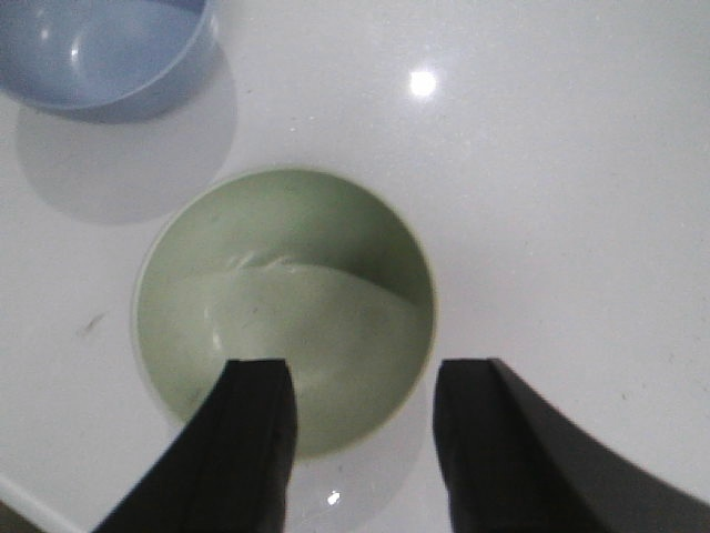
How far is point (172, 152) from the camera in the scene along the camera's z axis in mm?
321

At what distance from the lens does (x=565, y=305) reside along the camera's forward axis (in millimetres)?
284

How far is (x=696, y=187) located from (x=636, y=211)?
0.04 meters

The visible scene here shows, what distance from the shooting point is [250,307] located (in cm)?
28.8

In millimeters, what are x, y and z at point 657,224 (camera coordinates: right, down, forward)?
(161, -15, 290)

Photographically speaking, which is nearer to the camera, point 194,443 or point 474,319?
point 194,443

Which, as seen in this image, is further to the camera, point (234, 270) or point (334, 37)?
point (334, 37)

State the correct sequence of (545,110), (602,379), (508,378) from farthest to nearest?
(545,110) > (602,379) > (508,378)

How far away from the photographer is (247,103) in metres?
0.32

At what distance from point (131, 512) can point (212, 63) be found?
30.3cm

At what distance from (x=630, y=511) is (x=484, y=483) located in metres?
0.02

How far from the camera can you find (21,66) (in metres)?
0.31

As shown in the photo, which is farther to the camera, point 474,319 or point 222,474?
point 474,319

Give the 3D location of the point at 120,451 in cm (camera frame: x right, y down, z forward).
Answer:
(-11.9, 10.2, 28.3)

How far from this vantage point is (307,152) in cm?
31.5

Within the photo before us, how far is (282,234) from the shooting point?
28.2 cm

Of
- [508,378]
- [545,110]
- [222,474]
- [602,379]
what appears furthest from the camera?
[545,110]

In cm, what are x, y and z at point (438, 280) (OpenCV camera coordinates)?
(4.7, 1.4, 29.1)

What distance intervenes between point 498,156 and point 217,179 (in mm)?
160

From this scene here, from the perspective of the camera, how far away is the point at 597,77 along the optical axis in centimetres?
31.3

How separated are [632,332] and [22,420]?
32.0 cm

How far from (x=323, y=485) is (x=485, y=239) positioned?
15.2 cm

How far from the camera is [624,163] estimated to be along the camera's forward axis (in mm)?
299
